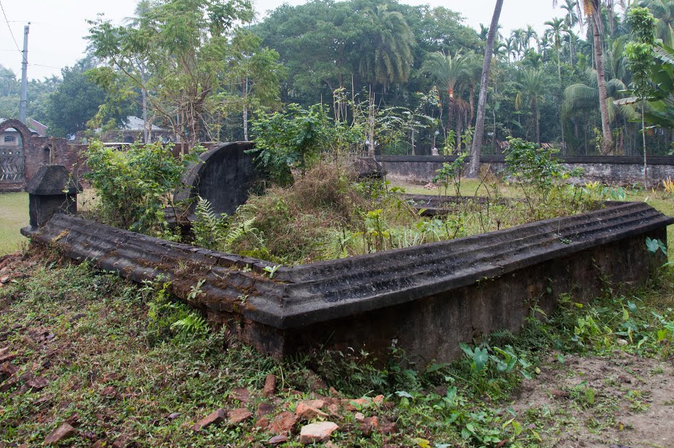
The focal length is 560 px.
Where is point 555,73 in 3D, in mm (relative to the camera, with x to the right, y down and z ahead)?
(14995, -10282, 38807)

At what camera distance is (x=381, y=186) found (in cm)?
592

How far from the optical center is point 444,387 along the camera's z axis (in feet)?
10.5

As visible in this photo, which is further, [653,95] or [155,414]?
[653,95]

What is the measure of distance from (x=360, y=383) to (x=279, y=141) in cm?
357

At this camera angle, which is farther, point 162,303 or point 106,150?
point 106,150

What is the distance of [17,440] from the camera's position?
2.33m

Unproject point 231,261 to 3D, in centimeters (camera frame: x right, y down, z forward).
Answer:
(-61, 22, 325)

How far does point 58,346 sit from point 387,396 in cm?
186

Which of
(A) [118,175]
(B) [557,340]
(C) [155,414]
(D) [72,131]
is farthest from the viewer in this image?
(D) [72,131]

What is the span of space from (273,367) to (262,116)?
3980mm

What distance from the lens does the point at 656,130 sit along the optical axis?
3262 cm

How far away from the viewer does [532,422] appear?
285 centimetres

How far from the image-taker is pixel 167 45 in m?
17.3

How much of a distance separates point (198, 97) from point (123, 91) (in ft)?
9.40

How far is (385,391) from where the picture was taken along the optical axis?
2.98 m

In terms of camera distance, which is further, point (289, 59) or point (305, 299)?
point (289, 59)

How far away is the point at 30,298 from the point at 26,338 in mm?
708

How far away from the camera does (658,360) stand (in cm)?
395

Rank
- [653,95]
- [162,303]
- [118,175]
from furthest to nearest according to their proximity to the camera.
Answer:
[653,95], [118,175], [162,303]

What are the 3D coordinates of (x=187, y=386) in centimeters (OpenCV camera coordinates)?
(-71, 77, 265)

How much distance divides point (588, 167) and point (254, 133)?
42.5ft

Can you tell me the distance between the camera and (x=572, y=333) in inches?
175
